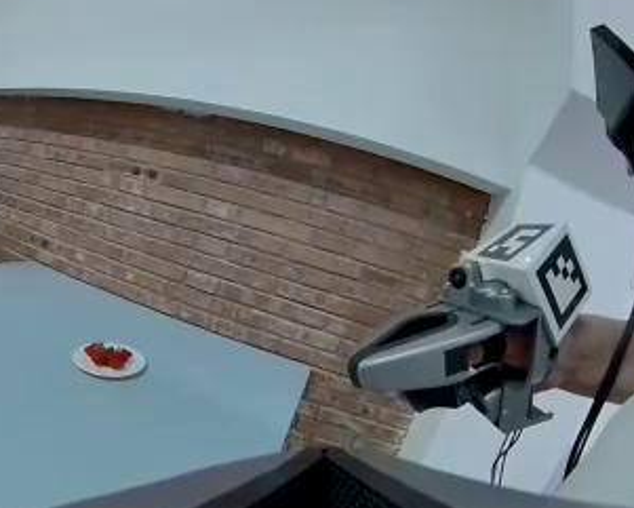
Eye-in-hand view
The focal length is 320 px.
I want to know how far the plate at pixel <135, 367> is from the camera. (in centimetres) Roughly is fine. About 60 centimetres from the camera.
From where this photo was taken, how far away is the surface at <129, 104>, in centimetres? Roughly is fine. Estimated at 103 centimetres.
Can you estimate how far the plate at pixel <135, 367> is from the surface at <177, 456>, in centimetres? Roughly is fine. It's about 27 centimetres.
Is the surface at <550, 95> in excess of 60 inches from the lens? No.
